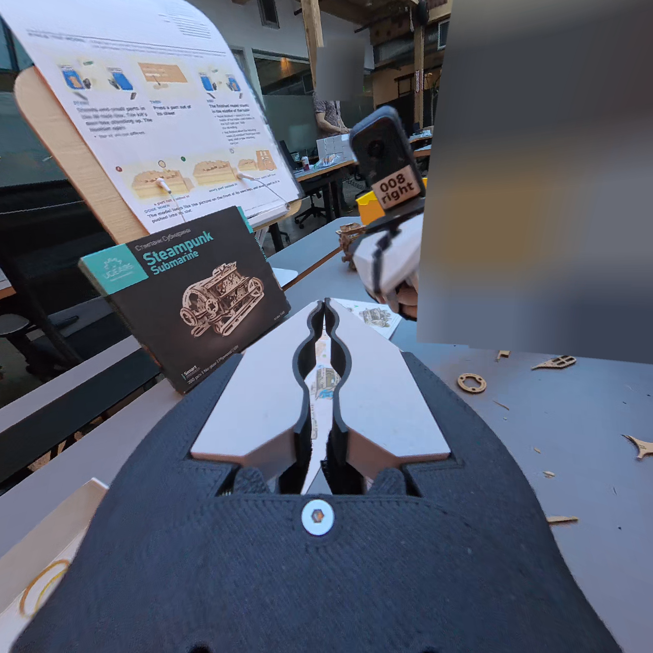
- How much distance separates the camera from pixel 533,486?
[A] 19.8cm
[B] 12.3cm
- [A]
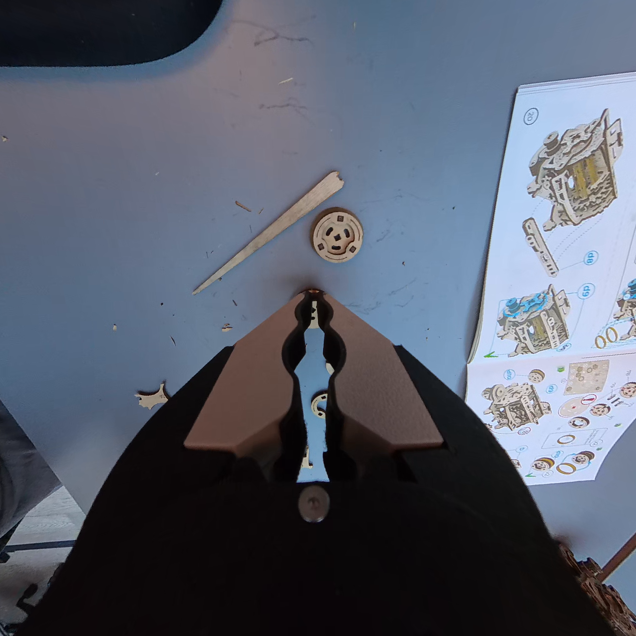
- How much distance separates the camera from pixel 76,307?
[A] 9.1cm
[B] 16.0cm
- [B]
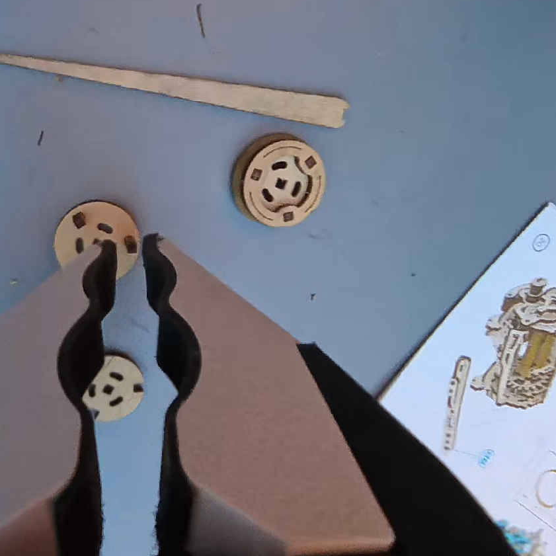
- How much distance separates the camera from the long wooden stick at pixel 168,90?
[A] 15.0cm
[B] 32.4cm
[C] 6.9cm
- [A]
